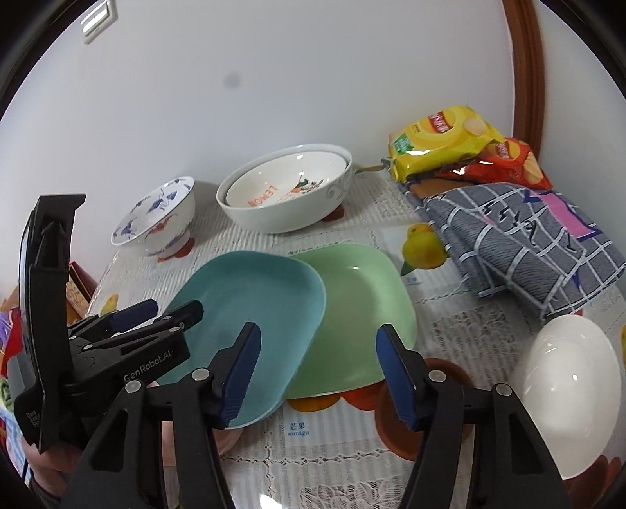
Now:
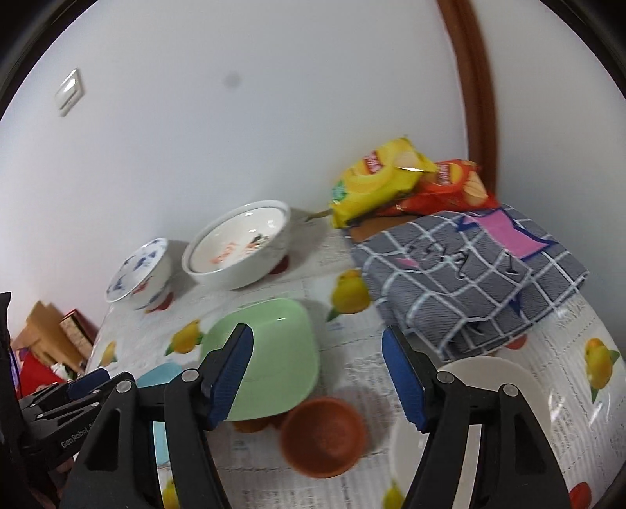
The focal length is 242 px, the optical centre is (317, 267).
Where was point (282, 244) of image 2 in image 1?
[347, 186]
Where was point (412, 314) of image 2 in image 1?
[514, 268]
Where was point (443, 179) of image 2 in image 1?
[502, 153]
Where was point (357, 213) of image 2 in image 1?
[421, 169]
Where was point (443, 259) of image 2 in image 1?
[516, 224]
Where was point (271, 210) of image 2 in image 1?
[327, 154]
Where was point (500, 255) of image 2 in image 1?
[561, 232]
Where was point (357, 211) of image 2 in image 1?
[422, 167]
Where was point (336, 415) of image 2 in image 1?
hidden
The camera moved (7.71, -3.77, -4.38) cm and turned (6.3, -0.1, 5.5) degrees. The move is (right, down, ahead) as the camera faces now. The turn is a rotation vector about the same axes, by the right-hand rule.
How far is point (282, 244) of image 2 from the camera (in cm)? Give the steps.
Match in image 1: (347, 186)
Lens distortion: small
With the camera's turn undone = (347, 186) rotated by (-6.3, 0.1, -5.5) degrees = (340, 212)
Disparity in x = 340 - 282 = 58 px
Pixels from centre = 340 - 317 = 23 px
Depth = (focal length * move right - pixels from centre * move ahead) / disparity = (242 * 7.71 - 23 * (-4.38)) / 58 = (1865.82 - (-100.74)) / 58 = 1966.56 / 58 = 33.9 cm
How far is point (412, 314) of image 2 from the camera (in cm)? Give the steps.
Match in image 1: (514, 268)
Lens distortion: too large to triangulate
Depth by eye ≈ 18.8 cm
